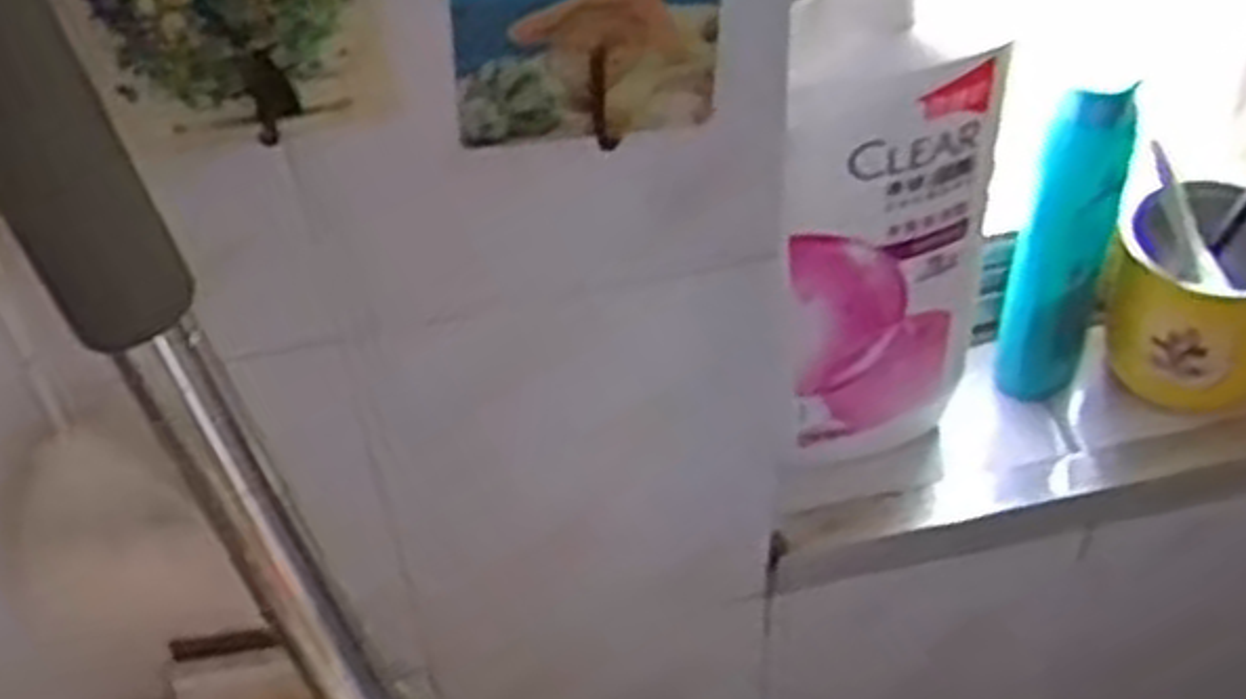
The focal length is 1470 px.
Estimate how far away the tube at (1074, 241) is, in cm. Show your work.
Edge pixels: (1104, 89), (1022, 402)
True size: about 14.0 cm
Apparent size = sqrt((1104 - 1022)^2 + (402 - 89)^2) = 324 px
Depth = focal length * true size / apparent size = 1470 * 14.0 / 324 = 63.5 cm
